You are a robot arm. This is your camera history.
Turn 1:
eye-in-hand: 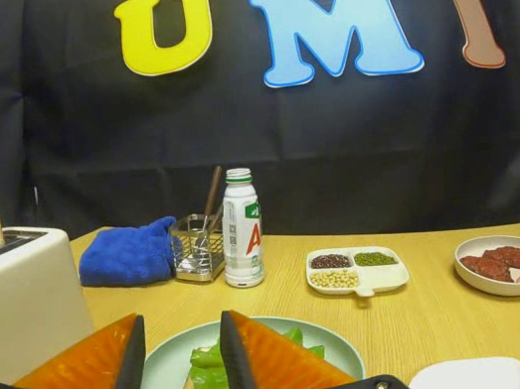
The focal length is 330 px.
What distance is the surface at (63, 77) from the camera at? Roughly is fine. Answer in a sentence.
It's 34 inches away.
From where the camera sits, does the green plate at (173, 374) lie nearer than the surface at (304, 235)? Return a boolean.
true
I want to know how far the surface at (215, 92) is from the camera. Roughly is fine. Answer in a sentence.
It's about 30 inches away.
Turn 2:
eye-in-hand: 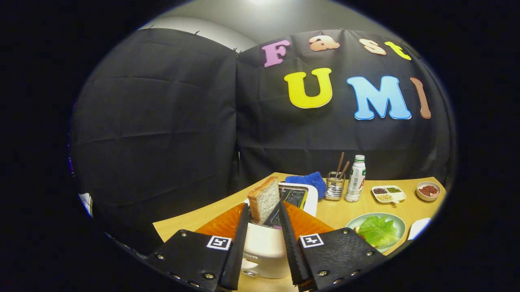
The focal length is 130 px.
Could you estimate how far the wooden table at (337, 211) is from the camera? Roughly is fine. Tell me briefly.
Estimated at 15 inches.
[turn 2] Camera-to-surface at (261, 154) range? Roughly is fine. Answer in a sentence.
The depth is 40 inches.
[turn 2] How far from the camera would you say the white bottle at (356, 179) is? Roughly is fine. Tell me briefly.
About 15 inches from the camera.
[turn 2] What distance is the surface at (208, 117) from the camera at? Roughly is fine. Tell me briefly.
About 34 inches.
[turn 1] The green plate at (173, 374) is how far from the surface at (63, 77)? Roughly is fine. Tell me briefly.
Straight line: 41 inches.
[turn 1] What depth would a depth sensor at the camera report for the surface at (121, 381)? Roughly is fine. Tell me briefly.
Close to 3 inches.
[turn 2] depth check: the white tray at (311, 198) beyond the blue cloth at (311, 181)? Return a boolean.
false
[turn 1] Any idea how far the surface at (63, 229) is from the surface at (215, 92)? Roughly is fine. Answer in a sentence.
My estimate is 30 inches.
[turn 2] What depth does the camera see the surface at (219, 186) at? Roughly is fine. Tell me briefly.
Maybe 40 inches.
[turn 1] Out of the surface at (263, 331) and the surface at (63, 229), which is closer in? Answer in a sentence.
It looks like the surface at (263, 331) is nearer.
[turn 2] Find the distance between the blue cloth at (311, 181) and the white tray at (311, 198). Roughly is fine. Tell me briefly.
Roughly 14 inches in a straight line.
